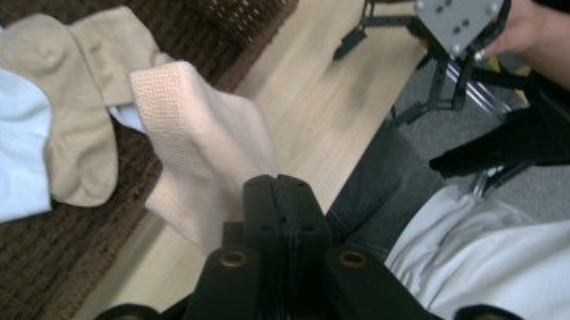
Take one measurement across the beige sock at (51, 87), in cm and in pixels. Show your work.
Physical span ≈ 16.5 cm
Edge pixels: (23, 19), (100, 203)
Apparent span = √((100 − 23)² + (203 − 19)²) = 199 px
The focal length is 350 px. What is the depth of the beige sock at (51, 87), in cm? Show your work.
Distance from the camera = focal length × physical span ÷ apparent span = 350 × 16.5 ÷ 199 = 29.0 cm
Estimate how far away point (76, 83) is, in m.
0.294
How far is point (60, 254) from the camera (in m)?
0.302
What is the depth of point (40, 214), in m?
0.300
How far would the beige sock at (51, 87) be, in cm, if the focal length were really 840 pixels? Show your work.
Distance from the camera = focal length × physical span ÷ apparent span = 840 × 16.5 ÷ 199 = 69.6 cm
